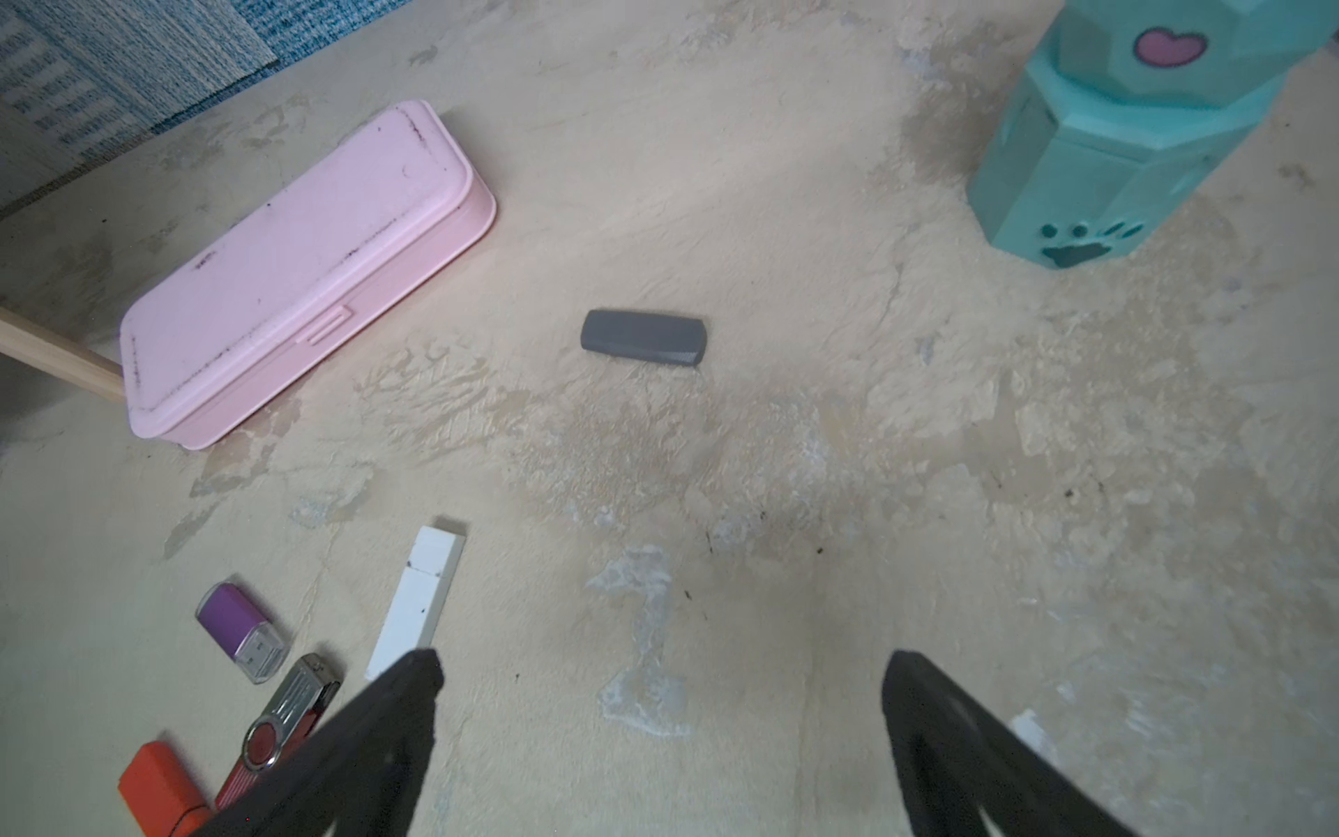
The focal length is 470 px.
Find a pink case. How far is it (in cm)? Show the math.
Pixel: (392, 204)
Edges: (128, 407), (461, 152)
Size in pixels = √((461 - 128)² + (407 - 152)²) = 419 px
Real size ≈ 20.1 cm
Depth = focal length · real size / size in pixels = 470 · 20.1 / 419 = 22.5 cm
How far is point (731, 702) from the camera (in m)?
0.156
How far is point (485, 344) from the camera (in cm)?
22.9
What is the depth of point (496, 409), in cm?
21.5
